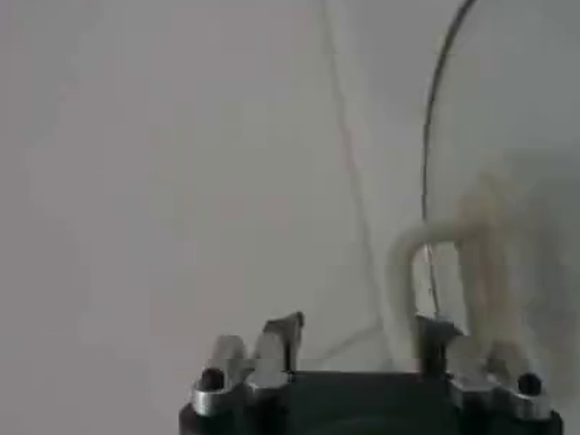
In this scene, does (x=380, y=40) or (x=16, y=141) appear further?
(x=16, y=141)

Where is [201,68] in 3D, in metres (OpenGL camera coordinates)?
(-0.101, 0.173, -0.567)

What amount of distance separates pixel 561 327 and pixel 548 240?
47 millimetres

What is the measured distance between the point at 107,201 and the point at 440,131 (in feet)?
1.31

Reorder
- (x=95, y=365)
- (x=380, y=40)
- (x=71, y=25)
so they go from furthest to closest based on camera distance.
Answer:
1. (x=95, y=365)
2. (x=71, y=25)
3. (x=380, y=40)

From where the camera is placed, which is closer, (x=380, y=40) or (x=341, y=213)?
(x=380, y=40)

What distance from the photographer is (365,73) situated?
47.5 centimetres

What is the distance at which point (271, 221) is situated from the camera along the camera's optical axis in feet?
1.95

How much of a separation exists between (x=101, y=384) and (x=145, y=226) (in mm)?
196

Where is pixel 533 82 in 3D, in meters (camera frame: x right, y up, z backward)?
(0.111, 0.061, -0.209)

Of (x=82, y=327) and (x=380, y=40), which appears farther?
(x=82, y=327)

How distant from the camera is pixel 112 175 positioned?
57.1 centimetres

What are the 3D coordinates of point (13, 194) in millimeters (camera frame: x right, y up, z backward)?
(-304, 26, -563)

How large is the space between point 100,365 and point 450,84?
1.679 ft

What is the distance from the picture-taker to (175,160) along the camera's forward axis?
22.68 inches

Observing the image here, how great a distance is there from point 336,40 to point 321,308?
1.069 ft

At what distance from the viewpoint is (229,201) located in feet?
1.93

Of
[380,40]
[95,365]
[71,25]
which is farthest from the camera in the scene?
[95,365]

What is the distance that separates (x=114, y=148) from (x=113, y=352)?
240 millimetres

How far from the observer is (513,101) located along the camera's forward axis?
0.23m

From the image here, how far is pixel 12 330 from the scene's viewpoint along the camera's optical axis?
580 mm

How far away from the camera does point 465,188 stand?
0.31m

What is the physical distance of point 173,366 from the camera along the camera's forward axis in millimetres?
603
